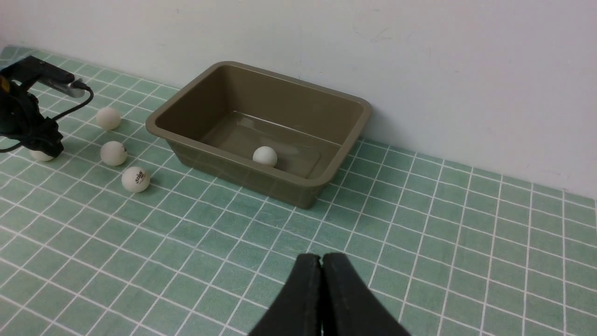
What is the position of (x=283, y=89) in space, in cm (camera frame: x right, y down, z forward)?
(-4.3, -15.2, 74.3)

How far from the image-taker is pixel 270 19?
2.264ft

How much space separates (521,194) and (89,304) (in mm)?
649

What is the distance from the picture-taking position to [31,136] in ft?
2.042

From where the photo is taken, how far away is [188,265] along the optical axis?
57.6 cm

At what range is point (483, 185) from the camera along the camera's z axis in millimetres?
697

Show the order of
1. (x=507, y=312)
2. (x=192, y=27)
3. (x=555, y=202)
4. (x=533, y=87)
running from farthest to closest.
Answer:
(x=192, y=27), (x=555, y=202), (x=533, y=87), (x=507, y=312)

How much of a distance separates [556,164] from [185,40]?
0.671m

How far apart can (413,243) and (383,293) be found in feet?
0.319

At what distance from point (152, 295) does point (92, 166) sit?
285 mm

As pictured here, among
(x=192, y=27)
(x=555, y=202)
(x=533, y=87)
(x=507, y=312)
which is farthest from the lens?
(x=192, y=27)

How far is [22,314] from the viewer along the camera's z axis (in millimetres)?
523

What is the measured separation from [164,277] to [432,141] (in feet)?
1.565

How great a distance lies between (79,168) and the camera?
70.4 cm

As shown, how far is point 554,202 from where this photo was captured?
672mm

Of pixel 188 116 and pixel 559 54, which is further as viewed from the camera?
pixel 188 116

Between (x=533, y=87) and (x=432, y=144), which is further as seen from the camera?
(x=432, y=144)

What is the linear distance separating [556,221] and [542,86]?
0.680 feet

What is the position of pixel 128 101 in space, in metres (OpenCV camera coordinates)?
(-0.352, -0.145, 0.836)

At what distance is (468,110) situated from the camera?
66.2 centimetres

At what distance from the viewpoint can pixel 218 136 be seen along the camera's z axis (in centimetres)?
77.1

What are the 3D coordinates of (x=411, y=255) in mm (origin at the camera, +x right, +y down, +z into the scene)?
(145, 113, 594)

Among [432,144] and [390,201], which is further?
[432,144]
